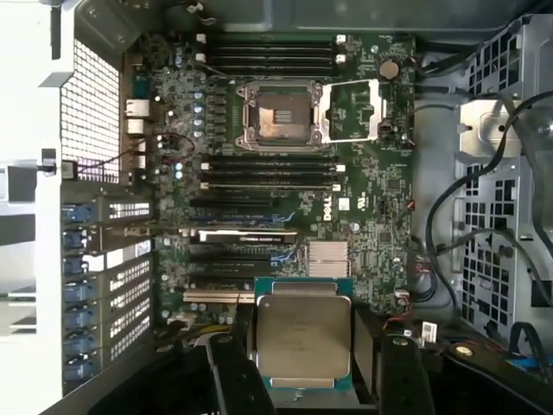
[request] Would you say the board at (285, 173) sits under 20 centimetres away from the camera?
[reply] no
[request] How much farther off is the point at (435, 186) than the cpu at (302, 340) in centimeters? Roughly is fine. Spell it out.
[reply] twenty-three centimetres
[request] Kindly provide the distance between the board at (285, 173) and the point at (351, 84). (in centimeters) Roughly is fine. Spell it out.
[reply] twelve centimetres
